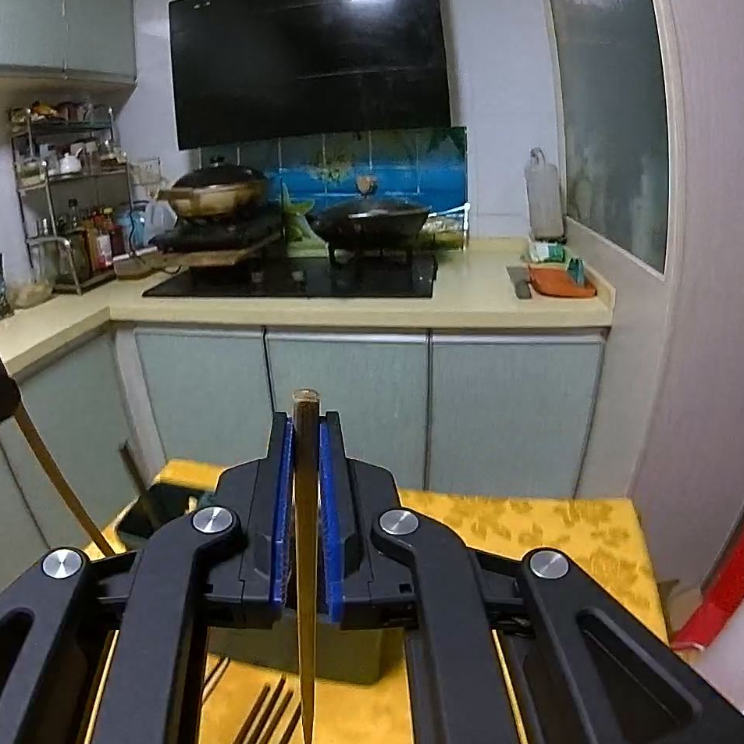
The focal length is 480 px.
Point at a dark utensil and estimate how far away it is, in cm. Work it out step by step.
Location: (364, 223)
Edge pixels: (309, 223), (424, 223)
Apparent span = 424 − 309 = 115 px
Physical span ≈ 28.2 cm
Depth = focal length × physical span ÷ apparent span = 480 × 28.2 ÷ 115 = 117.7 cm
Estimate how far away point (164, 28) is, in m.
1.450
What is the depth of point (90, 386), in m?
1.131
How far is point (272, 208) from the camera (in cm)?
146.7
